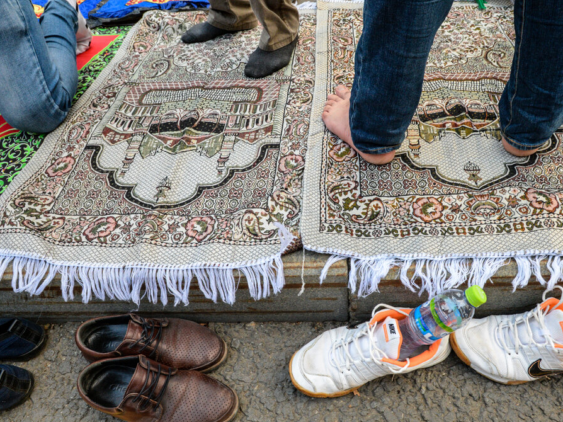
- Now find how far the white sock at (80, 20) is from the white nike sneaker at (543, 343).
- 53.7 inches
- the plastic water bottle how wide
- 2.3 inches
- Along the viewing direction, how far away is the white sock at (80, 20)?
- 53.0 inches
